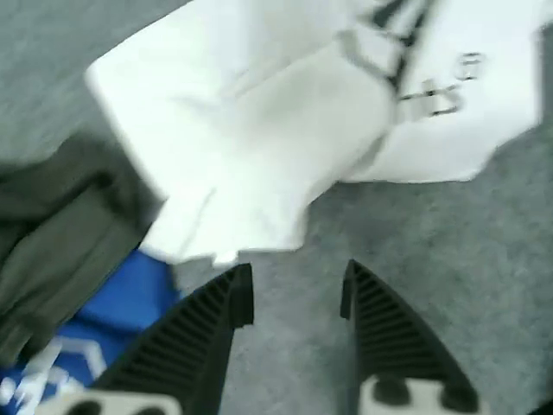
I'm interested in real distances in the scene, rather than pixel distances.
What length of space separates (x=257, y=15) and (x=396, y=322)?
210 mm

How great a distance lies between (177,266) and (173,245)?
0.078 feet

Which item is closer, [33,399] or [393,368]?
[393,368]

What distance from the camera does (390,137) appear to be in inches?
8.20

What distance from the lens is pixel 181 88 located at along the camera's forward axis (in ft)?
0.83

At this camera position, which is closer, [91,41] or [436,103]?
[436,103]

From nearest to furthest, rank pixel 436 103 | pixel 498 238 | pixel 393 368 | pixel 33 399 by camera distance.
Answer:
1. pixel 393 368
2. pixel 436 103
3. pixel 33 399
4. pixel 498 238

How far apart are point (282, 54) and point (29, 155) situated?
18.4 centimetres

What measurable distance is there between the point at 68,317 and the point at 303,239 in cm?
15.2

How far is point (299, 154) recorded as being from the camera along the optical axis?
233mm

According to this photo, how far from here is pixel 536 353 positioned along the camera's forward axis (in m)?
0.25

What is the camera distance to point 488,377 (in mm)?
251

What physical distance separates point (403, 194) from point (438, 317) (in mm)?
82

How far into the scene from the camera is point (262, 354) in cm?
26.4

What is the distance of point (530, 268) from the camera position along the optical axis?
0.796ft

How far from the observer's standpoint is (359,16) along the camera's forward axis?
22.4 centimetres

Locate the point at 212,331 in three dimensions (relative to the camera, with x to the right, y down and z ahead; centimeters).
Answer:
(-1.6, 3.1, 9.9)

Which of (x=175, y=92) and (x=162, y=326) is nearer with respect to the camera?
(x=162, y=326)

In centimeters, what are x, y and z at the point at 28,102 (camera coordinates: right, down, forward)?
(-16.6, -7.1, 26.3)

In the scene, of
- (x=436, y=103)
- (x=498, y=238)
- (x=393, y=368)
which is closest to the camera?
(x=393, y=368)

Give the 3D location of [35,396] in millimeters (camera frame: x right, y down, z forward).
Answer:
(-133, 104, 216)

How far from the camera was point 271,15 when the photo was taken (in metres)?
0.24

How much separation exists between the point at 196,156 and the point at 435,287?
17.4 centimetres
